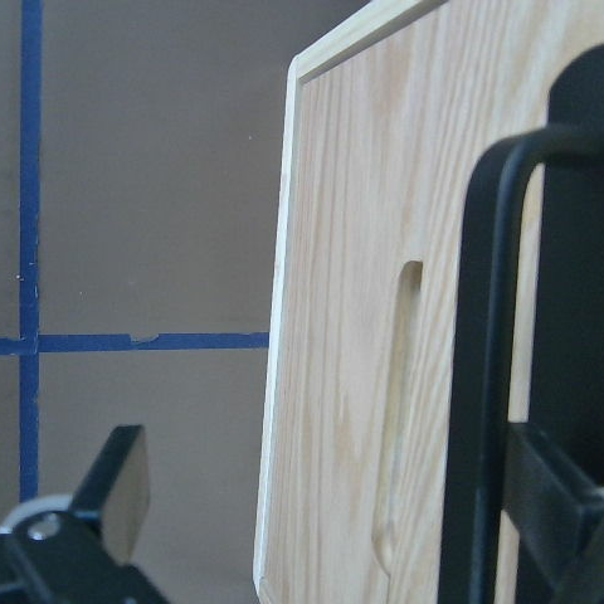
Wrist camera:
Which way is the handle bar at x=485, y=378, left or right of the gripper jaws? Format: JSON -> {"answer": "right"}
